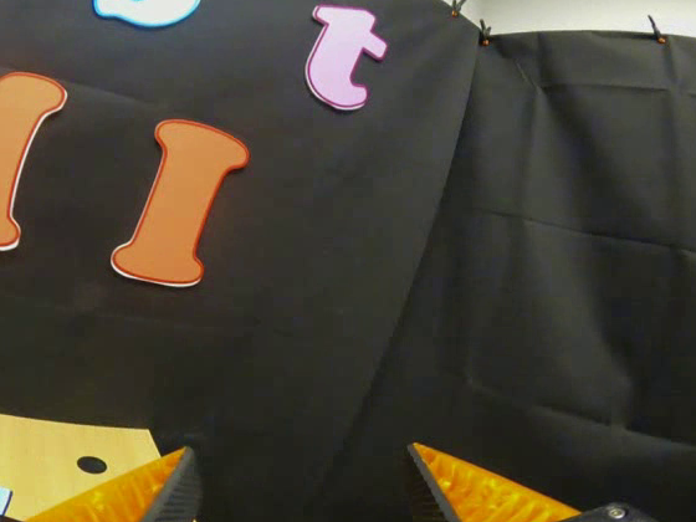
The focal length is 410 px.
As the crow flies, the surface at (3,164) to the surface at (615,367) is 1039 mm.
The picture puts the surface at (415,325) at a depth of 790 mm.
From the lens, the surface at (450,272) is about 779 mm away.
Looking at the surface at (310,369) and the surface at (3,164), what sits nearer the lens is the surface at (3,164).
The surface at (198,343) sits 690 mm from the camera.
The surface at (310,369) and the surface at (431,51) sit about 865 mm from each other.
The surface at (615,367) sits 548 mm from the camera.
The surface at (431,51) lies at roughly 819 mm from the camera.
